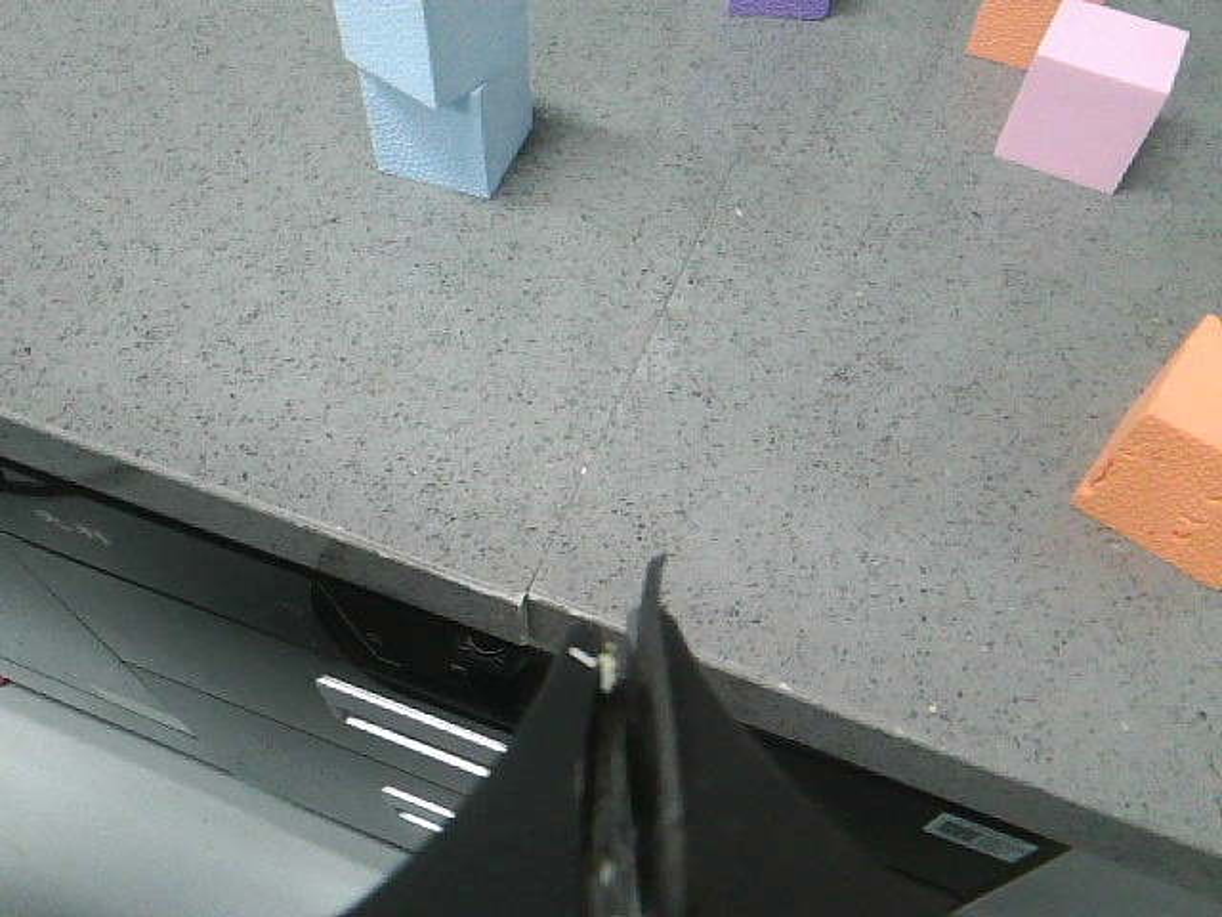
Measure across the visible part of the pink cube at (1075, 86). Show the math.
Physical size: about 6.3 cm
Opposite edges: (1028, 67), (1155, 120)
Size in the image = sqrt((1155 - 1028)^2 + (120 - 67)^2) = 138 px
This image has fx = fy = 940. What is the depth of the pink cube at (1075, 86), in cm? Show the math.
Distance from the camera = focal length * physical size / size in the image = 940 * 6.3 / 138 = 42.9 cm
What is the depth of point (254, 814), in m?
1.026
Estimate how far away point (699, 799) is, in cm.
7.5
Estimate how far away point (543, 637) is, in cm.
35.3
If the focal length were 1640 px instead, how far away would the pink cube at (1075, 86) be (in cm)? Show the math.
Distance from the camera = focal length * physical size / size in the image = 1640 * 6.3 / 138 = 74.9 cm
